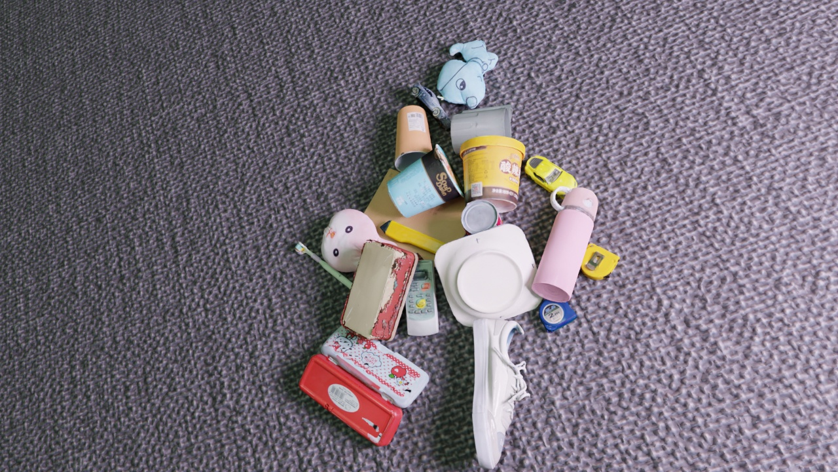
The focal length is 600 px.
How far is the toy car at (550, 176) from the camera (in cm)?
110.2
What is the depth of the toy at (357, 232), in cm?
114.8
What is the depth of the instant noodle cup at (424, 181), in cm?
112.4
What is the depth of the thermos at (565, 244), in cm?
101.9
